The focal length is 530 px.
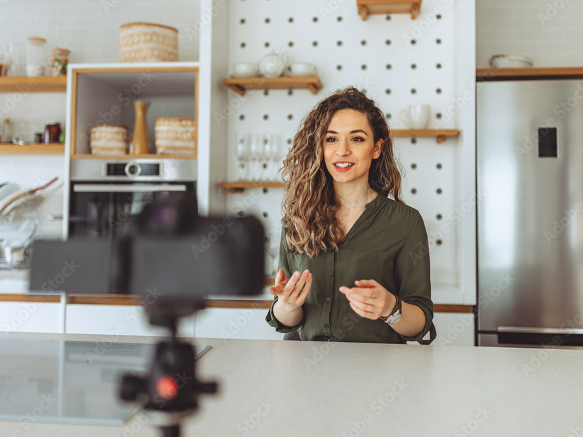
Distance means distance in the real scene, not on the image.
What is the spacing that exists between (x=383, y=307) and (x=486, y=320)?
142cm

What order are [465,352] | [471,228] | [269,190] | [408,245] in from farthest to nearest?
[269,190]
[471,228]
[408,245]
[465,352]

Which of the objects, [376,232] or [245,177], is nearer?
[376,232]

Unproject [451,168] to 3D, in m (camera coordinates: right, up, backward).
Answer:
(0.84, 0.26, -2.76)

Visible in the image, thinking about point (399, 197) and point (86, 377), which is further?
point (399, 197)

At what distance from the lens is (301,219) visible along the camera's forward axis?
1622 millimetres

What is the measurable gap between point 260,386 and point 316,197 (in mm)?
889

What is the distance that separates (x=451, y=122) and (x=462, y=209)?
20.6 inches

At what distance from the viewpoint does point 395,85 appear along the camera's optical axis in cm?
281

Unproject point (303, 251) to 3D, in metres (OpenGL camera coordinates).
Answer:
(0.04, -0.10, -1.60)

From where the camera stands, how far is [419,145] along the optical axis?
9.11 ft

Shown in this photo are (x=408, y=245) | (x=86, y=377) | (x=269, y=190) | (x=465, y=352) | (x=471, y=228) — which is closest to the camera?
(x=86, y=377)

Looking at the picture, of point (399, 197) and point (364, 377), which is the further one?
point (399, 197)

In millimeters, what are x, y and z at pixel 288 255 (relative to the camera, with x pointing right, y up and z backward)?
(-8, -116, -1661)

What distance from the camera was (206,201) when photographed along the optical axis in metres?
2.58

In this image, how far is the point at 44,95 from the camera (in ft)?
10.6

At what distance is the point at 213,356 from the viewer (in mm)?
1052

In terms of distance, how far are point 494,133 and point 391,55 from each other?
0.72 meters

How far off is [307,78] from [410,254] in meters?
1.36

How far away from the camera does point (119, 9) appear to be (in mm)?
3221

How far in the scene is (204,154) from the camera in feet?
8.48

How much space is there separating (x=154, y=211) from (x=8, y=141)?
10.7ft

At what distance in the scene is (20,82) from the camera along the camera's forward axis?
2.91 m
